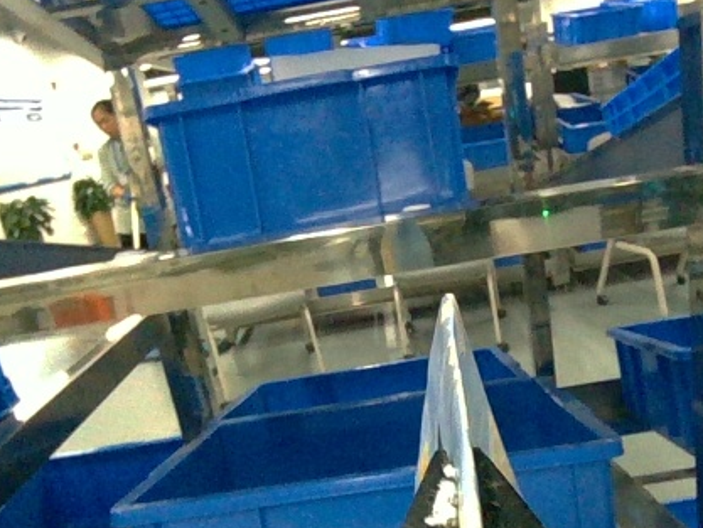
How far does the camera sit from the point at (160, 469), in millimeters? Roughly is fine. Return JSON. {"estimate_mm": 753}
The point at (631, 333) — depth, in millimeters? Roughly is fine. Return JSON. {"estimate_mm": 1137}
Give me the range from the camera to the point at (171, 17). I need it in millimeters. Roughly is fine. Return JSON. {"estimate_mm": 1086}
